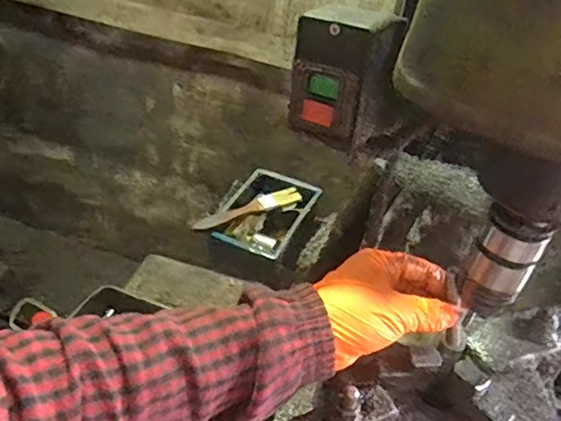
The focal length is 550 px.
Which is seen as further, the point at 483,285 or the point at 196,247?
the point at 196,247

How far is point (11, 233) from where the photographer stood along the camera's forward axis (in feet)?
6.940

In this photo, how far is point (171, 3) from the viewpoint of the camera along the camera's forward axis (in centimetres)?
132.2

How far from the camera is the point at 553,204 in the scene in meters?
0.339

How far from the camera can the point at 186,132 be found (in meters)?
1.590

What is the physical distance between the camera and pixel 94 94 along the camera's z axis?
1714 mm

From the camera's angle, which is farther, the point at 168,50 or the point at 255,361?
the point at 168,50

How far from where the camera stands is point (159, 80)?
159.7cm

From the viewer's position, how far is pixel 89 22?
1.485 metres

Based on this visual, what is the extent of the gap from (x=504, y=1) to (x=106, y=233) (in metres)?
2.026

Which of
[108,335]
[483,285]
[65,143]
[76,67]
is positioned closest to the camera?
[108,335]

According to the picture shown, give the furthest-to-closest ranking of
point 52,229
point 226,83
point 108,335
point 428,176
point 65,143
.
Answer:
point 52,229
point 65,143
point 226,83
point 428,176
point 108,335

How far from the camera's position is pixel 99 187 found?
191.8 cm

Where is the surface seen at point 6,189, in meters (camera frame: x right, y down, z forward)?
(-1.029, -0.079, 2.017)

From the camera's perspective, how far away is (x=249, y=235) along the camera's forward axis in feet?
2.322

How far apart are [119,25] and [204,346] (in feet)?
4.216

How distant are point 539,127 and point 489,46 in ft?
0.140

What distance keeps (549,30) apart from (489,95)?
0.119ft

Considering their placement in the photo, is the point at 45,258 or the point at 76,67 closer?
the point at 76,67

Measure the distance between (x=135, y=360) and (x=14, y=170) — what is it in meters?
1.862

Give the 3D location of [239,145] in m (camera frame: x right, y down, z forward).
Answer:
(-0.118, -0.187, 1.573)

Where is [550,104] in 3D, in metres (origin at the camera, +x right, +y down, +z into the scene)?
(0.117, -0.046, 0.248)

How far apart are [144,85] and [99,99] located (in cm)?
18.6
